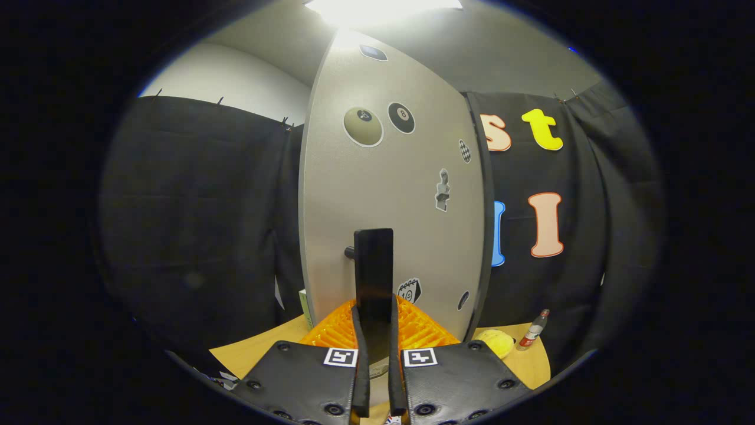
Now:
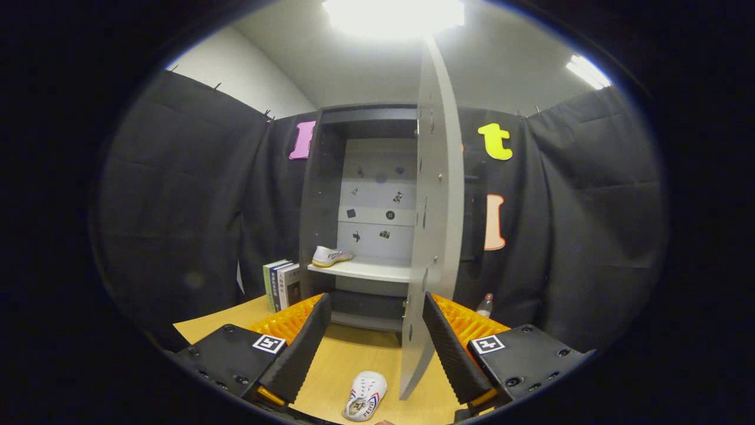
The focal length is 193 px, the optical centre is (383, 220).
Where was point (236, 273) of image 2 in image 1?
[274, 290]
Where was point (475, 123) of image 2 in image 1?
[516, 109]
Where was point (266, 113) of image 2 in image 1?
[284, 121]
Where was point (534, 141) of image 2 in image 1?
[580, 128]
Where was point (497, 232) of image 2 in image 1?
[555, 236]
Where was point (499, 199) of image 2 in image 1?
[555, 197]
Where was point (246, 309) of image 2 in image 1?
[287, 330]
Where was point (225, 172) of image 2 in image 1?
[248, 189]
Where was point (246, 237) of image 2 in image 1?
[283, 254]
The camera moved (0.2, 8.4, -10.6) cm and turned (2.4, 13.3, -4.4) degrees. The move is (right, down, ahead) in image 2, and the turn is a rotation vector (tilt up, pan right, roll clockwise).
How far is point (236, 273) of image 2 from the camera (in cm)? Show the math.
Same point in image 1: (274, 290)
Lens distortion: too large to triangulate
Depth ≈ 78.6 cm
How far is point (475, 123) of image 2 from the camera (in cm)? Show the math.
Same point in image 1: (516, 109)
Lens distortion: too large to triangulate
Depth ≈ 79.0 cm
